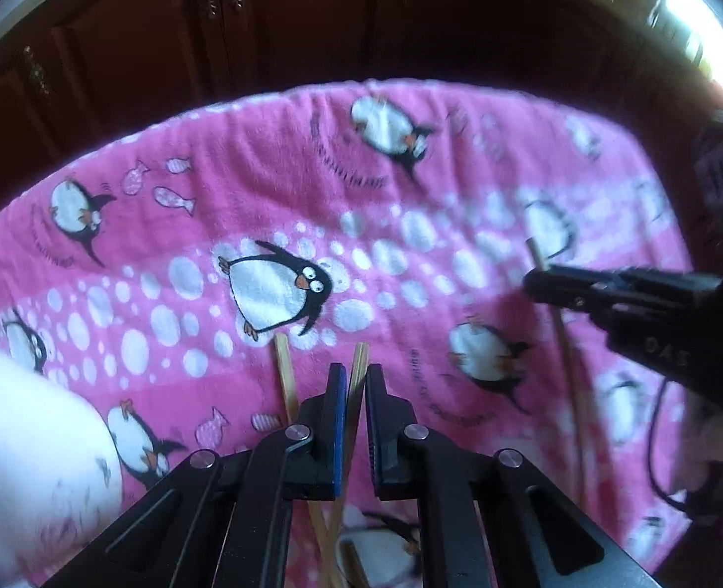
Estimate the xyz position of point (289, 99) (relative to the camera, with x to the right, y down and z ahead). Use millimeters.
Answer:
(-39, -108, 142)

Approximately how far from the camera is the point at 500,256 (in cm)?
17.6

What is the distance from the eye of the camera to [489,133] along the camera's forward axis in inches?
6.69

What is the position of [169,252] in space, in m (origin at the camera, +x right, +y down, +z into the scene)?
(-0.102, -0.023, 0.140)

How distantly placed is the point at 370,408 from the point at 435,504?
4.1cm

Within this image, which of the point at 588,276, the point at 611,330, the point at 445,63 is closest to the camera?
the point at 611,330

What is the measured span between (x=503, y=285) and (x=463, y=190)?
6.2 centimetres

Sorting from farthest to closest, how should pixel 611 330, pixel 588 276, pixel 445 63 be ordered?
pixel 445 63 > pixel 588 276 > pixel 611 330

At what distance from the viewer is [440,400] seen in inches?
5.52

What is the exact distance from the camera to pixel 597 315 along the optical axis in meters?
0.11

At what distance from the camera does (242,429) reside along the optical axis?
0.405ft

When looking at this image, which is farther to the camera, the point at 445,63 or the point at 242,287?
the point at 445,63

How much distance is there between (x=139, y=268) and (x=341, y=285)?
114 mm

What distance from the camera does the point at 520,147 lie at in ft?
0.58

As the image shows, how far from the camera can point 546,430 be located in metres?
0.14

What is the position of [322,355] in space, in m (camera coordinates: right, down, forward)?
(-0.018, 0.029, 0.143)

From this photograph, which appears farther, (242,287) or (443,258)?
(443,258)

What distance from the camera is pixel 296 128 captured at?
0.14 meters

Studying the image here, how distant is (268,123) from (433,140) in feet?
0.31

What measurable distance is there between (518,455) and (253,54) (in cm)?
77.4

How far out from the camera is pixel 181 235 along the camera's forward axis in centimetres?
14.0

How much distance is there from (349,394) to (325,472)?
1.95 inches
